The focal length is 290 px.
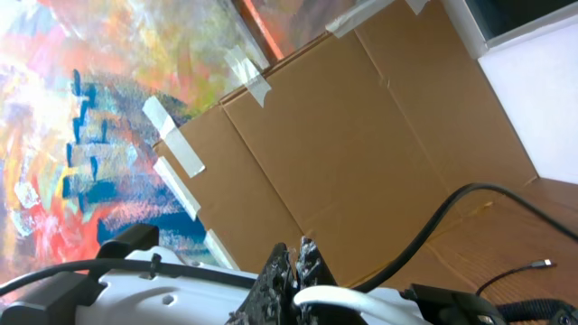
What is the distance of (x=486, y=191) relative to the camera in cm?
75.8

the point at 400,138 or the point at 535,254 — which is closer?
the point at 535,254

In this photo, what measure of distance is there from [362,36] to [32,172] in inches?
37.02

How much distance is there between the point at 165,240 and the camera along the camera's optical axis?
790mm

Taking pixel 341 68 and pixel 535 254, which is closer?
pixel 535 254

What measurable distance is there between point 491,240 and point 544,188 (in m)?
0.21

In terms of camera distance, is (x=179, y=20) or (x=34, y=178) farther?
(x=34, y=178)

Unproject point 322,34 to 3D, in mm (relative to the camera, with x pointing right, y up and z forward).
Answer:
(90, 311, 718)

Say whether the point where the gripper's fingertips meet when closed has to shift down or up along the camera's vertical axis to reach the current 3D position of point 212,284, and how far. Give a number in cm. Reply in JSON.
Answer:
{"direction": "down", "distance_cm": 3.2}

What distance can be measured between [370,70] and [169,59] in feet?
1.66

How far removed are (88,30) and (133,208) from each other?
46.8 centimetres

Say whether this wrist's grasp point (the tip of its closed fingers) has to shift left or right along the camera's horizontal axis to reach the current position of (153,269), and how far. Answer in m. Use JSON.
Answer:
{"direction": "left", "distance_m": 0.072}

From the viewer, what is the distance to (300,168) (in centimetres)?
75.7

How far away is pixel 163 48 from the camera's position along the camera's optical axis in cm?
73.1

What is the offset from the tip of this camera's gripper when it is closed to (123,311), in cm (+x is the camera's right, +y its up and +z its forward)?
(-7.4, -3.4, 3.8)

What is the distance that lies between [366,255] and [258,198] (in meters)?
0.33

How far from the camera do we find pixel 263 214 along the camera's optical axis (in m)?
0.77

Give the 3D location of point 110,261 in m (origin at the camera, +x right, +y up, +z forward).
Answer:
(-0.094, -0.054, 0.155)

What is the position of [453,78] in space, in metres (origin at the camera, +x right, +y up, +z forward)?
(0.414, 0.206, 0.720)

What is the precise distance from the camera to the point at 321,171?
758mm

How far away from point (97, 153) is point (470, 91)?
971mm

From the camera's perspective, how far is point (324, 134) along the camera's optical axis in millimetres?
746

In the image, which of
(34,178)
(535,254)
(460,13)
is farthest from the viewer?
(34,178)

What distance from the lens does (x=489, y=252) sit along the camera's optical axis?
0.62 m

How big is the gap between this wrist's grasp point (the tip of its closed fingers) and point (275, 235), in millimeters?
706

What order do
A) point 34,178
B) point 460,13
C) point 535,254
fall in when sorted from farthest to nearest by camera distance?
point 34,178 → point 460,13 → point 535,254

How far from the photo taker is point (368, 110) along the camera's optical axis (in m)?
0.74
